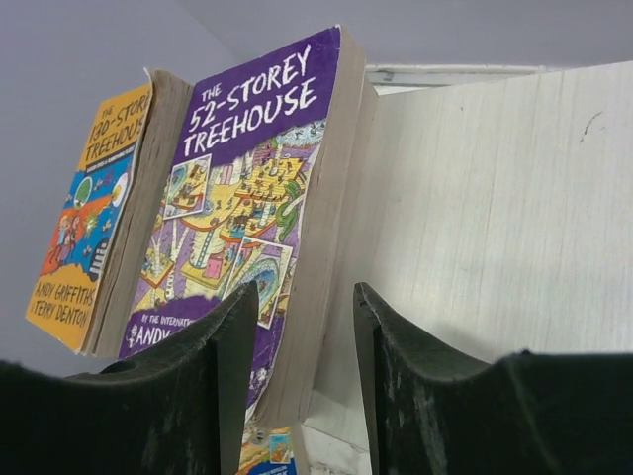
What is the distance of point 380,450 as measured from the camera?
8.4cm

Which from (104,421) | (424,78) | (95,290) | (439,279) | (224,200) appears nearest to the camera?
(104,421)

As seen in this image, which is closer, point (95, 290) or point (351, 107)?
point (351, 107)

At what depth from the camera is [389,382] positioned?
2.85 inches

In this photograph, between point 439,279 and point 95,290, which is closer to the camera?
point 439,279

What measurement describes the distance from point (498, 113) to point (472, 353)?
12.1cm

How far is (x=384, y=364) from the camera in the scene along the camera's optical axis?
0.078 m

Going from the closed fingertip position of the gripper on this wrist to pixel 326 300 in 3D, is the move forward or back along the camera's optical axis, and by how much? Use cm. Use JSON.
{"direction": "forward", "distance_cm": 5.7}

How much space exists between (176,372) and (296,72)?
18.7 cm

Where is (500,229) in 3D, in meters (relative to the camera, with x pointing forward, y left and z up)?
(0.182, -0.086, 0.005)

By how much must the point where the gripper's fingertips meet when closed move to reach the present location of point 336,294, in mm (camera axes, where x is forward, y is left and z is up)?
(66, -15, -10)

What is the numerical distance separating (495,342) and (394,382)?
12.6 cm

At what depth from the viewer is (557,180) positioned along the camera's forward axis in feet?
0.574

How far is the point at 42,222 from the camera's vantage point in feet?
2.153

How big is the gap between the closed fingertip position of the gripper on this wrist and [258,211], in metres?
0.068

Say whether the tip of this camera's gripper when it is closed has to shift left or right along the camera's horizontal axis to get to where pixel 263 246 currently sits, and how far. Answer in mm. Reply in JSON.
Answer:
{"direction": "left", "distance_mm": 22}

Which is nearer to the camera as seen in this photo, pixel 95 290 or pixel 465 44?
pixel 95 290

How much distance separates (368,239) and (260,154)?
2.99 inches

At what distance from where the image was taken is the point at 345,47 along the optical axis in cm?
20.2

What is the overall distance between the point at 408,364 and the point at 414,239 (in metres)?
0.138

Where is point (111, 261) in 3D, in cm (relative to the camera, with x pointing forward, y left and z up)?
(24.7, 13.4, -1.4)

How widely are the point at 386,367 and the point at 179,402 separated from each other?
39mm

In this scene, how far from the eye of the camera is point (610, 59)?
507 millimetres

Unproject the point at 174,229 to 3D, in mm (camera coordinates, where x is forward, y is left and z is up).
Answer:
(240, 90, 7)

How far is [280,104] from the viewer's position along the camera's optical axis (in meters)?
0.215

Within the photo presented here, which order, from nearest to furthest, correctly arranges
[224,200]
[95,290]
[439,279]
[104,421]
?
1. [104,421]
2. [439,279]
3. [224,200]
4. [95,290]

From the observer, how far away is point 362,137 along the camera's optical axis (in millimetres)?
231
